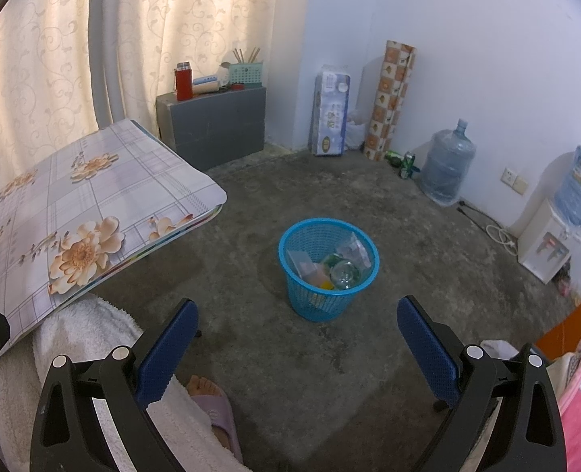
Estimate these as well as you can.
Q: How far does the camera sit from the point at [479, 325]?
A: 67.9 centimeters
Q: depth of the grey cabinet
A: 114.7 centimeters
